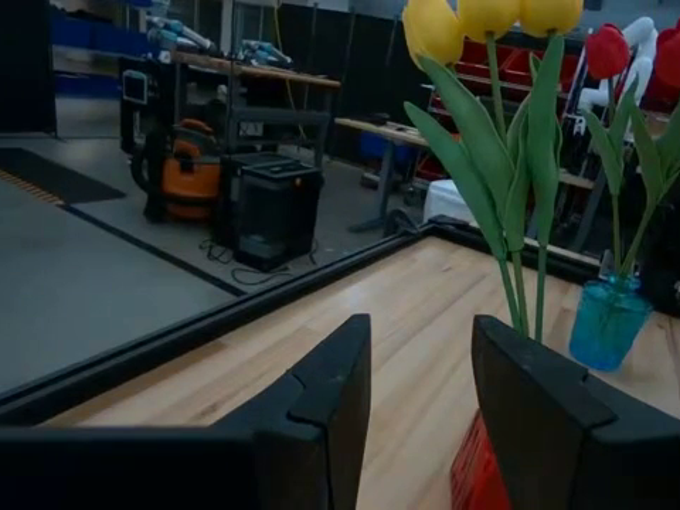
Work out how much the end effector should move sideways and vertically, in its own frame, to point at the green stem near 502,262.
2.2in right / 1.5in down
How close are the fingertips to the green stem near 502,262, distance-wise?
~6.6in
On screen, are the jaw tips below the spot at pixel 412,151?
yes
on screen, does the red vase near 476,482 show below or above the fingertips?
below
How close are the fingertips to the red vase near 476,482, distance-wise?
~8.1in
